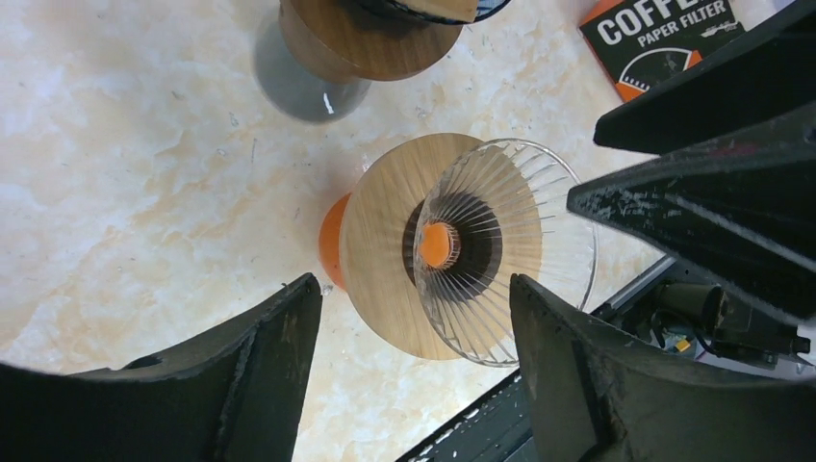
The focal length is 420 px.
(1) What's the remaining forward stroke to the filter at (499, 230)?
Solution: Approx. 2.7in
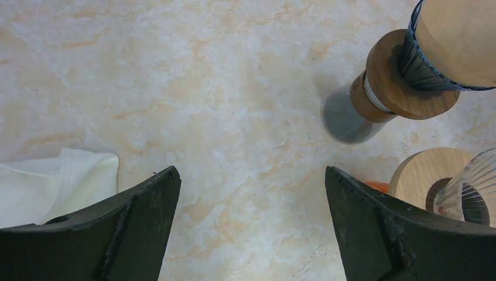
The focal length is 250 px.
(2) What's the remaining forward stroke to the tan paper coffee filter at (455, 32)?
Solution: Approx. 3.4in
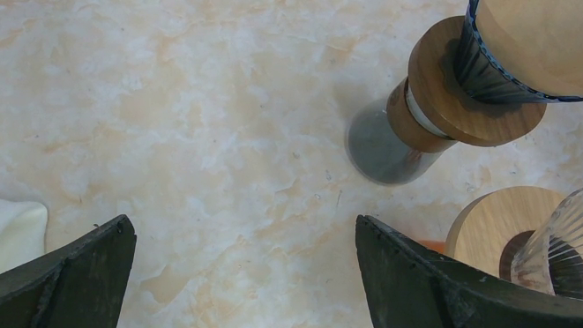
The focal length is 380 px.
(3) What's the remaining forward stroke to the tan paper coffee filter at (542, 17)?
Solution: Approx. 3.5in
